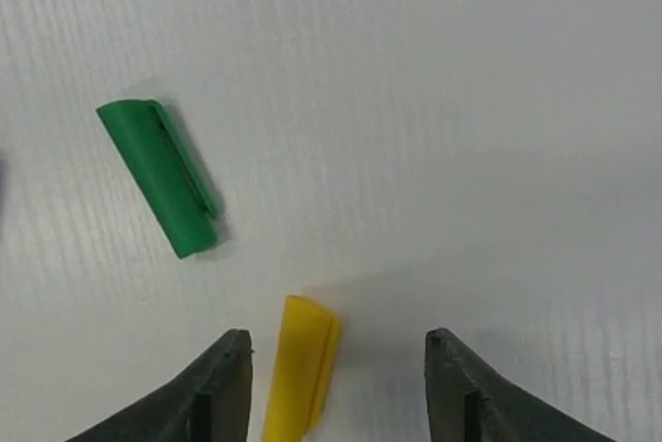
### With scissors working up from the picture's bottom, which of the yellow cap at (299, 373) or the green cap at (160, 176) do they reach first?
the yellow cap

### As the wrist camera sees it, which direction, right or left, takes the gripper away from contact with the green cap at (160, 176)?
right

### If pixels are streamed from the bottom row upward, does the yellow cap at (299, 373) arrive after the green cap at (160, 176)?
no

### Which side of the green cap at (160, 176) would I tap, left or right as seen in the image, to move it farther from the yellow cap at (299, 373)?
right

